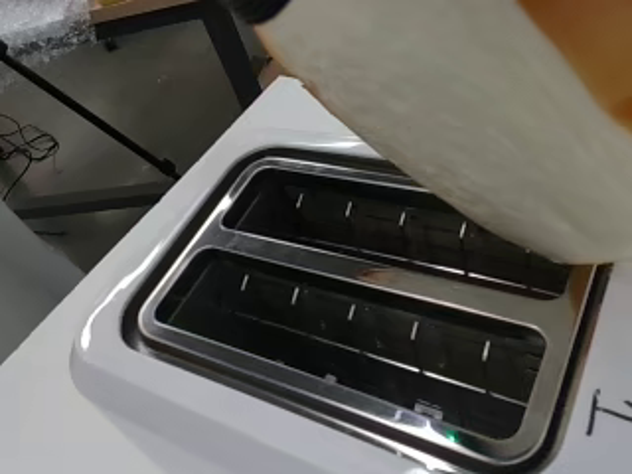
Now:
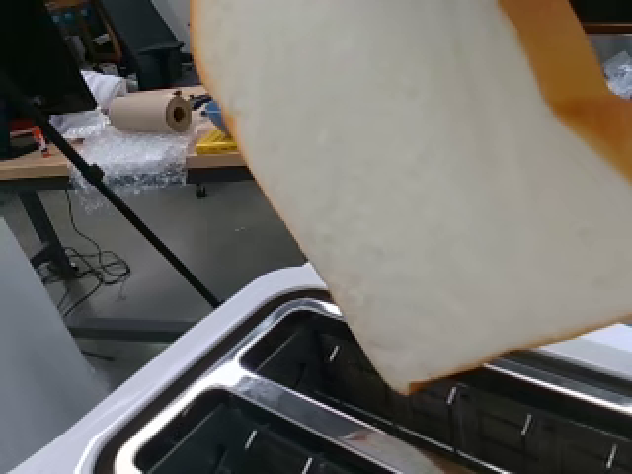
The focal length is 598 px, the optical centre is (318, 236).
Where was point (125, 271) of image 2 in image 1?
[52, 144]
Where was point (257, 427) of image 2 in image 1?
[248, 272]
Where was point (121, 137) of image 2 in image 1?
[13, 1]
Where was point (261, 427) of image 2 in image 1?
[251, 272]
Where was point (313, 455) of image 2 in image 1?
[298, 285]
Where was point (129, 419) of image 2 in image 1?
[139, 286]
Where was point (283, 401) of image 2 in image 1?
[267, 249]
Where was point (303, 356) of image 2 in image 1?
[272, 208]
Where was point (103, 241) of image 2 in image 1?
[21, 117]
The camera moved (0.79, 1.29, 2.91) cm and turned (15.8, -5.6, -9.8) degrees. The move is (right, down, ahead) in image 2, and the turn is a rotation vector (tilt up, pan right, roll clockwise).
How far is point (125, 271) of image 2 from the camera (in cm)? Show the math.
In image 1: (52, 144)
Lens distortion: small
Corrected for the turn = (52, 144) rotated by (-15.8, 5.6, 9.8) degrees = (127, 273)
Disparity in x = 127 − 125 = 2 px, too small to triangulate
Depth ≈ 250.3 cm
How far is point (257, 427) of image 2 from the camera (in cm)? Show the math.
In image 1: (248, 272)
Lens distortion: small
Corrected for the turn = (248, 272) rotated by (-15.8, 5.6, 9.8) degrees = (285, 435)
Disparity in x = 285 − 257 = 28 px
Pixels from centre = 285 − 318 = -33 px
Depth = (focal length × move right − pixels from centre × move ahead) ÷ disparity = (598 × 0.79 − (-33) × 2.91) ÷ 28 = (472.42 − (-96.03)) ÷ 28 = 568.45 ÷ 28 = 20.3 cm
